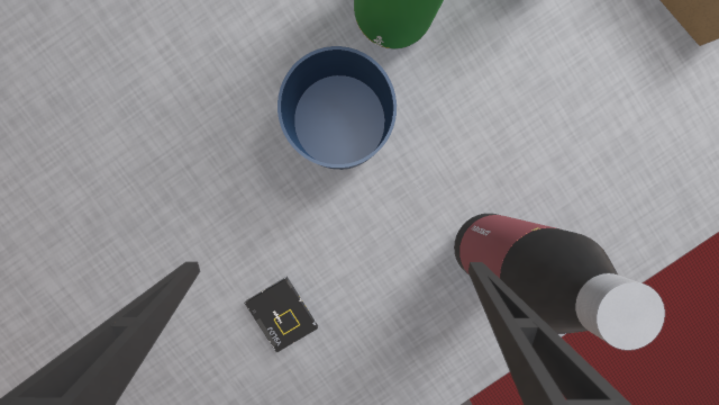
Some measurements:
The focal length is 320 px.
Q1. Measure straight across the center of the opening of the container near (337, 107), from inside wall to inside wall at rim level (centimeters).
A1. 8

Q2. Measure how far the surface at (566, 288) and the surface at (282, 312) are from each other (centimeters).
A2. 21

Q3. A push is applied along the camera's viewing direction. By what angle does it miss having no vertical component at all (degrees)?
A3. 86

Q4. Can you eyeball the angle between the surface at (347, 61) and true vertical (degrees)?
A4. 0

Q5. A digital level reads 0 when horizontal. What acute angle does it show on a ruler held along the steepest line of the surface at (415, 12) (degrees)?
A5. 90

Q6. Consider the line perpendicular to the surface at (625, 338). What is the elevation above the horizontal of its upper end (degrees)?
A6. 90

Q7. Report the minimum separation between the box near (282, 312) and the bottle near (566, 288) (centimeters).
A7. 13

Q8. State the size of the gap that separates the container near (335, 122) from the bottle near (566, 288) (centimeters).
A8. 10

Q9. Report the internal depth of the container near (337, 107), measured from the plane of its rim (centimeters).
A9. 5

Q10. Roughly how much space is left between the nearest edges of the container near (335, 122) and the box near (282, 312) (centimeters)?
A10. 10

